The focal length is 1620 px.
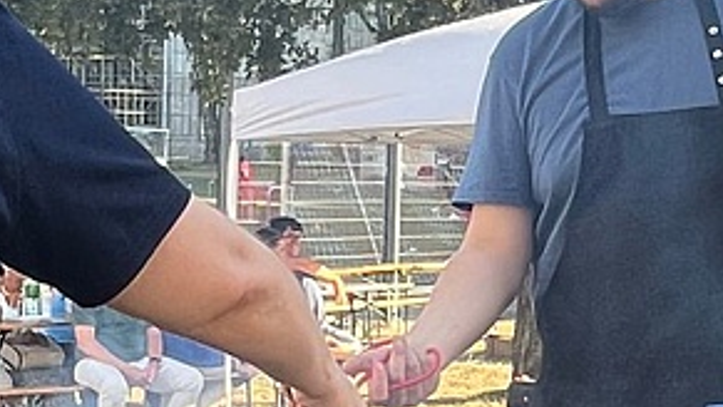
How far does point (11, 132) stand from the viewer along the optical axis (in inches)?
57.2

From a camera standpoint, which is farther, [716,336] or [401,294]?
[401,294]

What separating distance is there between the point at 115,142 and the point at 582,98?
1325 mm

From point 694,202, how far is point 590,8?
1.24 ft

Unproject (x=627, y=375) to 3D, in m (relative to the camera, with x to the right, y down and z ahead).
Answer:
(0.44, 0.29, 2.65)

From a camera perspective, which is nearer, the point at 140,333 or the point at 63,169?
the point at 63,169

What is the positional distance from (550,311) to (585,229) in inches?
6.1

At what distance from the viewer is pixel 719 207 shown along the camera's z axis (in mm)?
2626

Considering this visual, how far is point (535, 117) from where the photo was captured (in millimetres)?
2791

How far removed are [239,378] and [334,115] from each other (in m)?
2.36

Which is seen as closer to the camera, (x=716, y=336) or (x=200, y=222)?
(x=200, y=222)

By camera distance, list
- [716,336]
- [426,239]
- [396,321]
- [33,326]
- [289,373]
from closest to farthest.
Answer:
[289,373], [716,336], [33,326], [396,321], [426,239]

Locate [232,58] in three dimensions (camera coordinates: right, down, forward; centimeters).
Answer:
(-85, -97, 1093)

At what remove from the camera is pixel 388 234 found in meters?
15.1

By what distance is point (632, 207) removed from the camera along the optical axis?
2.65 m

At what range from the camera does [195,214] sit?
5.24ft

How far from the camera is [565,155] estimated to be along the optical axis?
106 inches

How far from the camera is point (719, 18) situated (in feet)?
8.68

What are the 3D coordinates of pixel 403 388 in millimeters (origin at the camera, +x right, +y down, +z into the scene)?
(69, 299, 2623)

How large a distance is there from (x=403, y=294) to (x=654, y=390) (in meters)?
11.4

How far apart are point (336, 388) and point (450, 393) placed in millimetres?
9761

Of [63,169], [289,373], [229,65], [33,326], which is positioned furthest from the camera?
[229,65]

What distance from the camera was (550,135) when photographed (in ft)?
9.02
